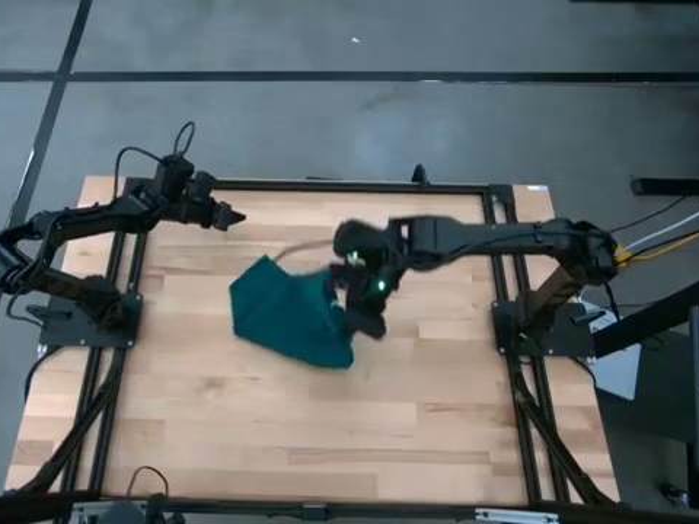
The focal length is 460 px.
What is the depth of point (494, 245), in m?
0.665
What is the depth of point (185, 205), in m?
0.946
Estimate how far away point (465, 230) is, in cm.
68.5
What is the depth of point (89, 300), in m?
0.892
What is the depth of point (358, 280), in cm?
76.3
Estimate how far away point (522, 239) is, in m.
0.660
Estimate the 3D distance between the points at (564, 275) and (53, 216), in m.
0.825
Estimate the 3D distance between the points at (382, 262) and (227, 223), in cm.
34.6
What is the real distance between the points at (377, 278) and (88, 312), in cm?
61.2
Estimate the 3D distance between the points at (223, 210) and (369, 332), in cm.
39.5
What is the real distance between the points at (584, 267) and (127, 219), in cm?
74.8
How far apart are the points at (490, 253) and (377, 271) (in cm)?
17.2
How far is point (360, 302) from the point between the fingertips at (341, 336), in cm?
8.9
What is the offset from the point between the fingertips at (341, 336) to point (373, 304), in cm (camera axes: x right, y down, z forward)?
4.9, -6.3, -6.1
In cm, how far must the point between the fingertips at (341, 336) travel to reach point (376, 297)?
11.4
